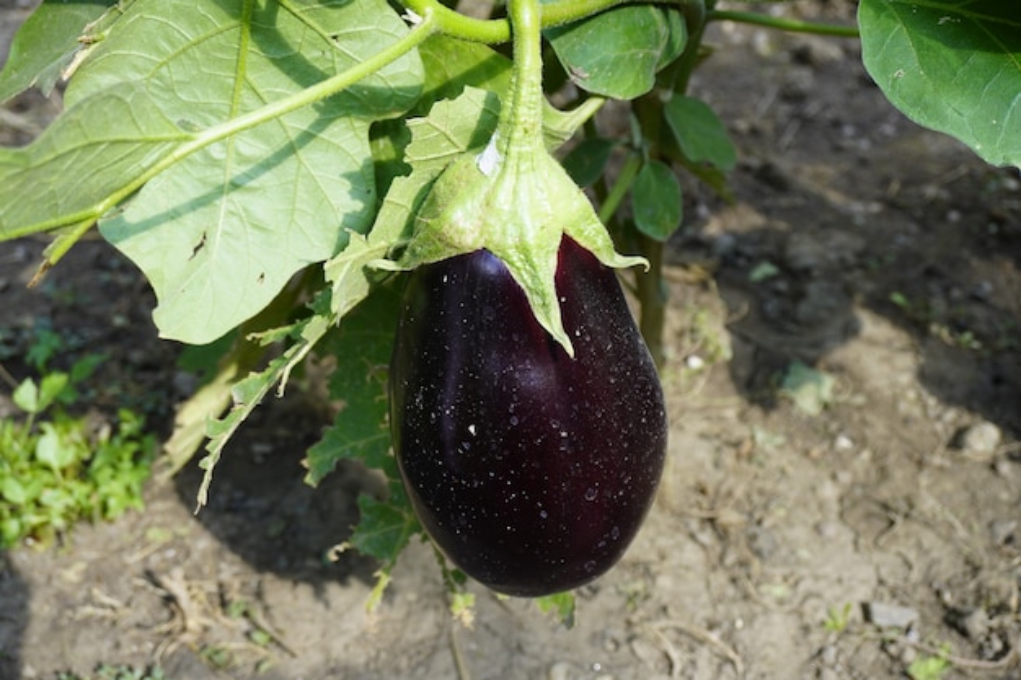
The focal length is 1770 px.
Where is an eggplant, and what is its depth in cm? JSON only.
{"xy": [524, 423], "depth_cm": 66.7}
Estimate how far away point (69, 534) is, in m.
1.000
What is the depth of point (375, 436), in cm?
83.9
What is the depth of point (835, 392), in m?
1.083
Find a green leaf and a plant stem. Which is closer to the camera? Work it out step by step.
Green leaf: at (411, 189), depth ≈ 68.2 cm
Plant stem: at (251, 123), depth ≈ 59.7 cm
Depths: 59.7 < 68.2
Closer to the camera: plant stem
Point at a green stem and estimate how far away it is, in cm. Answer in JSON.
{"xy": [783, 23], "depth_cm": 82.1}
